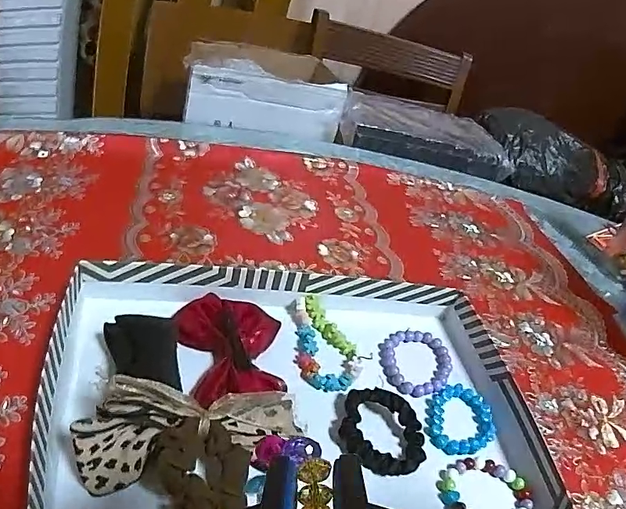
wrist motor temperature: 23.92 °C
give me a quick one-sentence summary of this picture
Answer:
A white tray with a black-and-white striped rim holds hair accessories and beaded bracelets on a table with a red floral cloth, with a wooden chair and packages behind it.
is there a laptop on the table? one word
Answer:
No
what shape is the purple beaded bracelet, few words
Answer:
A round ring
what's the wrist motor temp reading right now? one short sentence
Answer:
The wrist motor temperature is 23.92 °C.
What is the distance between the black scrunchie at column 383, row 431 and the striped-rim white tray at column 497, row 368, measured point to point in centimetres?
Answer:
Approximately 11.5 cm
